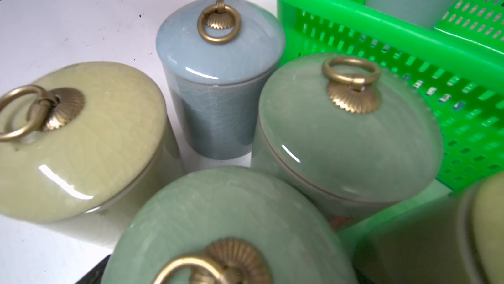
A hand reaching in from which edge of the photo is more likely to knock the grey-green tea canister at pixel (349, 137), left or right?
right
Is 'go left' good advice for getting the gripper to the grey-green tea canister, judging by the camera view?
no
